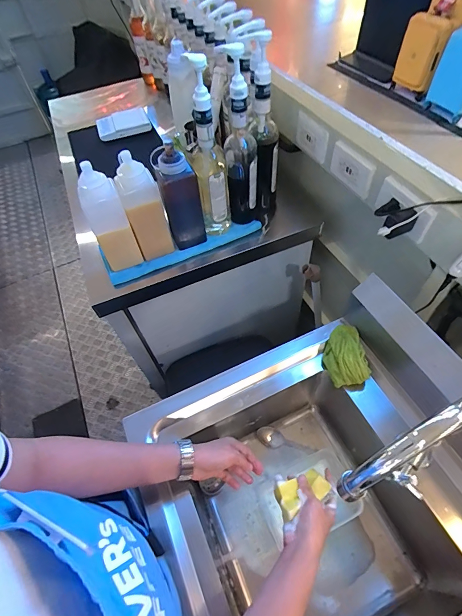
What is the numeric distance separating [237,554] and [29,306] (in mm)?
1689

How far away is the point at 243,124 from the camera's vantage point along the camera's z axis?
670 mm

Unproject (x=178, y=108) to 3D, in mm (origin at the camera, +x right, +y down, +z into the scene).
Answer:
(-162, -620, 1018)

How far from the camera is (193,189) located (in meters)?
0.724

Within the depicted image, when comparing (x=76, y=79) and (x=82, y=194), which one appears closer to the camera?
(x=82, y=194)

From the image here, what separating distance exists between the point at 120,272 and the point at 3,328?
132.9 centimetres

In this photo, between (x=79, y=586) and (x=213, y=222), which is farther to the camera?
(x=213, y=222)

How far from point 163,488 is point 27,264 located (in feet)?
6.258

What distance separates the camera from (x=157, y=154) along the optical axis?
0.680 metres

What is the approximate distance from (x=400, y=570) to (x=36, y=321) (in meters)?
1.792

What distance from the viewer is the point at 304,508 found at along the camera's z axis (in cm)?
46.3

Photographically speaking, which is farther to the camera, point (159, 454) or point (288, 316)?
point (288, 316)

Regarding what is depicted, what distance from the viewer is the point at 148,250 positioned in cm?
80.4

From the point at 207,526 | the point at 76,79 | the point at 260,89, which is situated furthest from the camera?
the point at 76,79

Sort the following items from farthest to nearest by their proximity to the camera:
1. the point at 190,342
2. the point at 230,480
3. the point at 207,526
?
the point at 190,342, the point at 207,526, the point at 230,480

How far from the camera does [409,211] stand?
559mm

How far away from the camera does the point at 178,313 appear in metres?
0.913

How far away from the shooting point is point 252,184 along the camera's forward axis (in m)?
0.789

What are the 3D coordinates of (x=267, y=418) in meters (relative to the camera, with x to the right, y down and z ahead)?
(0.079, 0.240, 0.713)

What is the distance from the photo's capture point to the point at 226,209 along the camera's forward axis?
79.7 cm

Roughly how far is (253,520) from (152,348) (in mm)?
533

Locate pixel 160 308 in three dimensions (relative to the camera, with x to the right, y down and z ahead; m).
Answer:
(-0.184, 0.001, 0.855)

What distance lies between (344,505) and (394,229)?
1.651 ft
